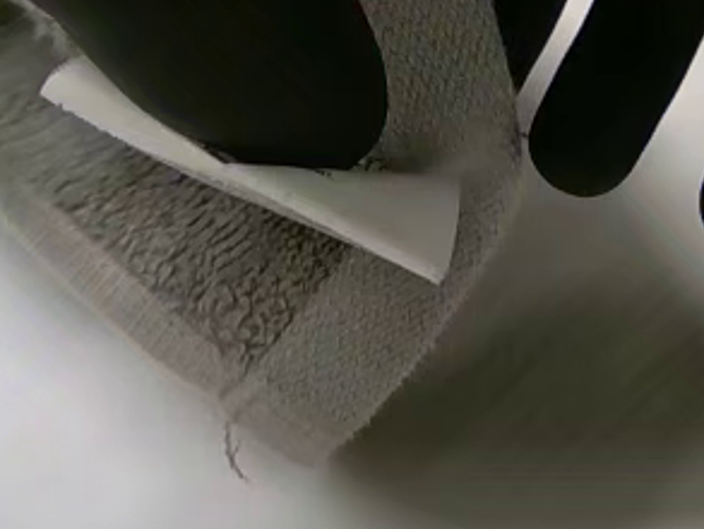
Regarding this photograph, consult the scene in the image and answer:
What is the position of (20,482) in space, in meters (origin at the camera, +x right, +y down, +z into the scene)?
(-0.074, 0.049, 0.226)

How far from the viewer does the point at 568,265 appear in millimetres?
282

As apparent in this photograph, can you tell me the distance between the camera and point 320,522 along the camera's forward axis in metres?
0.231

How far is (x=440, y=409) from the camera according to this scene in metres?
0.252

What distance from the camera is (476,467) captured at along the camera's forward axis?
0.245m

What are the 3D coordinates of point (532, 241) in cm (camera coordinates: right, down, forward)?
(5.5, -0.7, 28.5)

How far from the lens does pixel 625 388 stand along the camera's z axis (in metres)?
0.265

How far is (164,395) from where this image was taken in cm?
24.0

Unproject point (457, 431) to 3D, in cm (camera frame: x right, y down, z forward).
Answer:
(2.8, 4.4, 25.0)

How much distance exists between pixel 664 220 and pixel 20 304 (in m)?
0.190

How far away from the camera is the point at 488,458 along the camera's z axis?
0.247 m

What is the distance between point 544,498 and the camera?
0.243 m

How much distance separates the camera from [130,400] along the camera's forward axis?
23.8cm

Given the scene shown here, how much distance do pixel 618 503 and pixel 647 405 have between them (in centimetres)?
3.2
